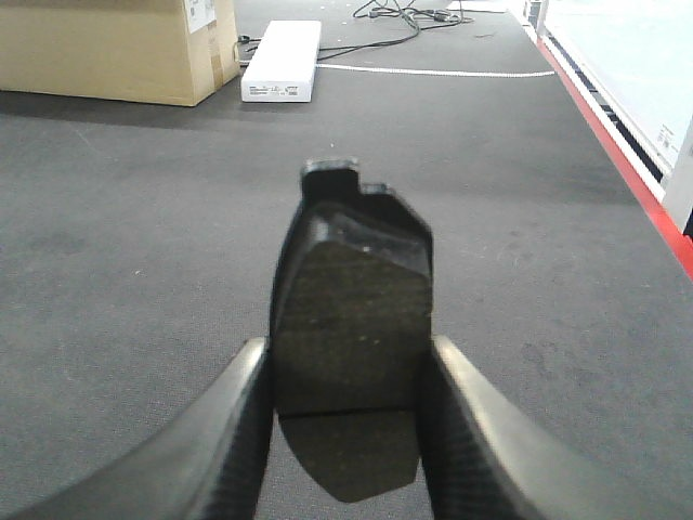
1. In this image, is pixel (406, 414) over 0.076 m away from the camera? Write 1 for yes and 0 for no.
1
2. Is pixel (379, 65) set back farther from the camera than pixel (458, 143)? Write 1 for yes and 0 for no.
1
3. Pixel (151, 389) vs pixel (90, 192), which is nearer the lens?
pixel (151, 389)
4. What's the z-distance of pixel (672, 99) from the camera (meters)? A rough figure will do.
0.79
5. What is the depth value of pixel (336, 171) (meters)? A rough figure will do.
0.11
